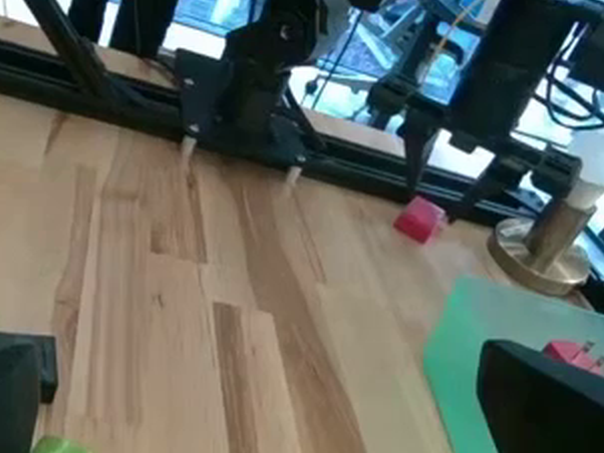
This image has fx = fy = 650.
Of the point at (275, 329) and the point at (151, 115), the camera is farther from the point at (151, 115).
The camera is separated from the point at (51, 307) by 37.0 centimeters.
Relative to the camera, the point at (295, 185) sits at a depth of 63.7 centimeters.
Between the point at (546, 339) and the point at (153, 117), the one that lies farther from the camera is the point at (153, 117).
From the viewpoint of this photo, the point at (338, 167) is 66.6 centimeters away.
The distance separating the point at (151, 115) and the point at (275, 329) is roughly 25.8 centimeters.
